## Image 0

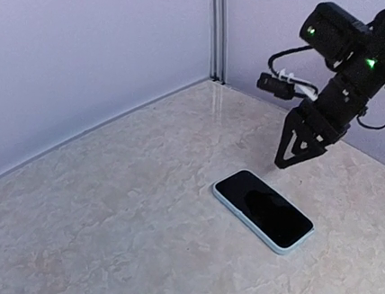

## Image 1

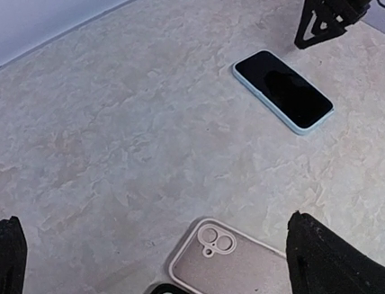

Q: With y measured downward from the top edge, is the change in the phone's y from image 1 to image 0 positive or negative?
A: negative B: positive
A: B
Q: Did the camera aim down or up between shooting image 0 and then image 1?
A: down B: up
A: A
